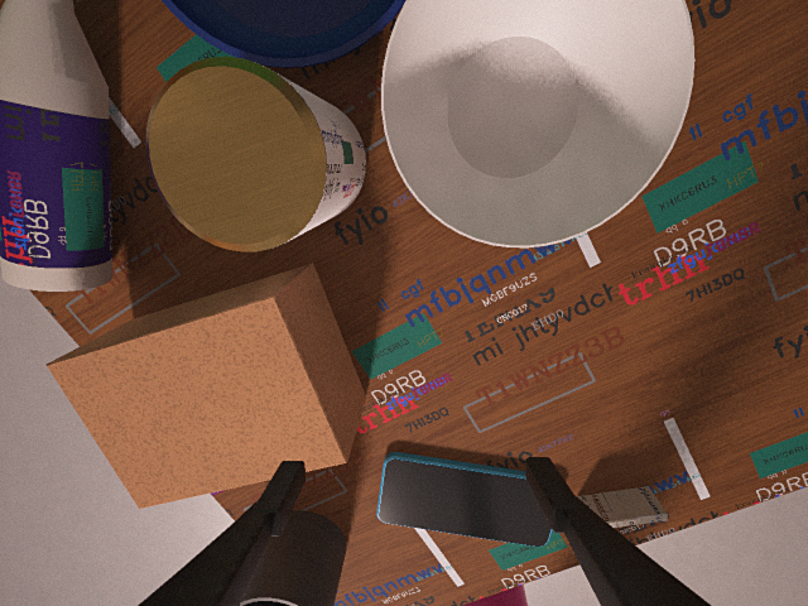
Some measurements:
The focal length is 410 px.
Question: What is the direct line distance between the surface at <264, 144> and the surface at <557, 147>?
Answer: around 7 in

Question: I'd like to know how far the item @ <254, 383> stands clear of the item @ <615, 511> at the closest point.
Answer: around 8 in

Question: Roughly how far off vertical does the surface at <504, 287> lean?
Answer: around 90 deg

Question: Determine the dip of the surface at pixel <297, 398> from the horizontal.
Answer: around 0 deg

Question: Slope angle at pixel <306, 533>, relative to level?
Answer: around 90 deg

